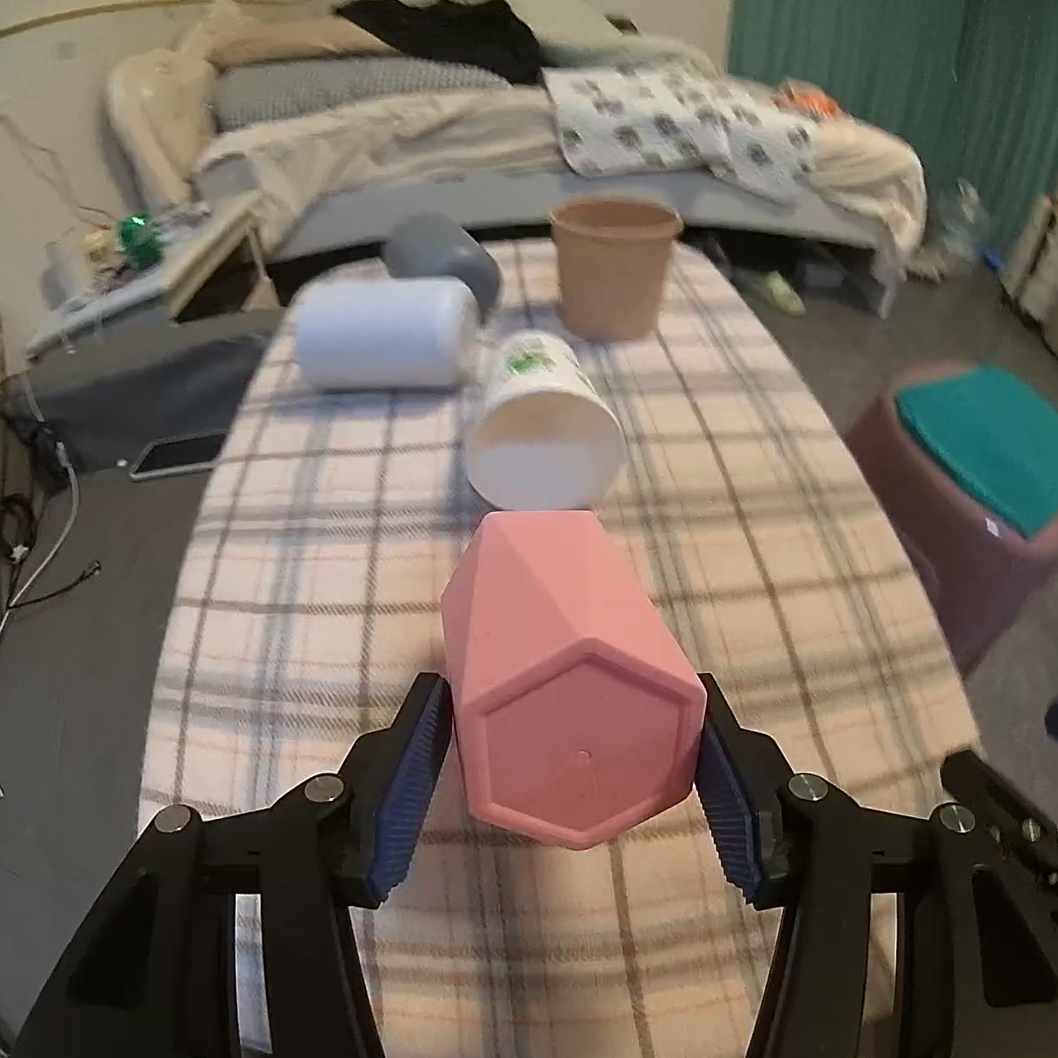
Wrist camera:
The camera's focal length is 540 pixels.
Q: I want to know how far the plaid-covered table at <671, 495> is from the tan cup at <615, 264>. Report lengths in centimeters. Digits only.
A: 16.0
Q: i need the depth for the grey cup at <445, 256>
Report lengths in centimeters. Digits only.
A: 32.4
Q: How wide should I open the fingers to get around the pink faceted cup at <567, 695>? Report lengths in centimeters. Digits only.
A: 4.5
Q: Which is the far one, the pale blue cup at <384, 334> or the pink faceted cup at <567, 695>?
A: pale blue cup
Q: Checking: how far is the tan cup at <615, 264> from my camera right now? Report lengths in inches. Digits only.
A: 12.2
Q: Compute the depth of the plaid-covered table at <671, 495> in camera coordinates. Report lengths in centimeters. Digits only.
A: 27.5
